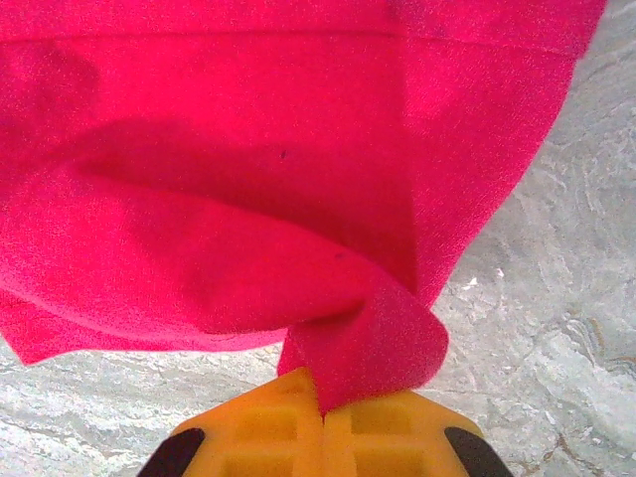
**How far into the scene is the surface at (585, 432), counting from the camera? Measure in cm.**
13.2cm

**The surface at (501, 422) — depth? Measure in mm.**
134mm

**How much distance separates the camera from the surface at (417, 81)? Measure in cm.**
10.1cm

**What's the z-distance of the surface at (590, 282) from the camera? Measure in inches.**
4.5in

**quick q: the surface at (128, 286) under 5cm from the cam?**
no

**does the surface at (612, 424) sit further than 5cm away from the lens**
yes

